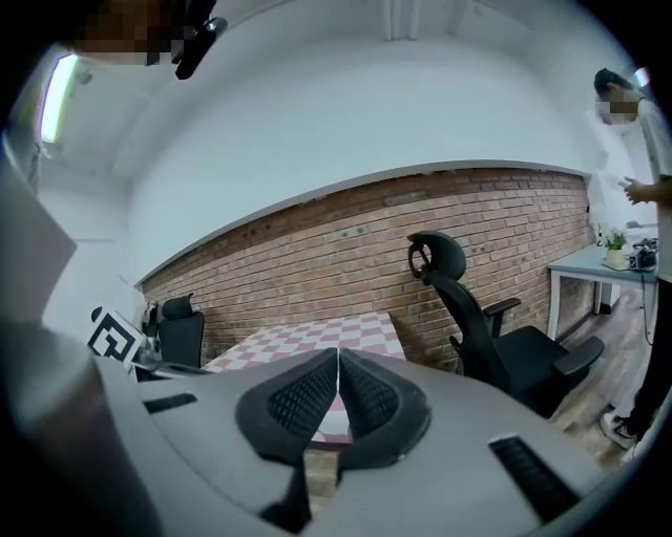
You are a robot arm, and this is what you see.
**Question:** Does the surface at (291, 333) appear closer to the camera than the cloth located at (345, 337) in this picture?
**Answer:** no

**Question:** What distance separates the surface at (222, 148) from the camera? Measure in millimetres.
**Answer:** around 796 mm

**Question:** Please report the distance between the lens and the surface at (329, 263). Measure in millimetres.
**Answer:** around 859 mm

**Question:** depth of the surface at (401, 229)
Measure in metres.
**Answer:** around 0.779 m

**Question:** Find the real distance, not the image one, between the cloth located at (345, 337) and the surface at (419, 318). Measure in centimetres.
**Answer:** around 44.3 cm

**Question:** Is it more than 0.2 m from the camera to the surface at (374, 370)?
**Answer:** no

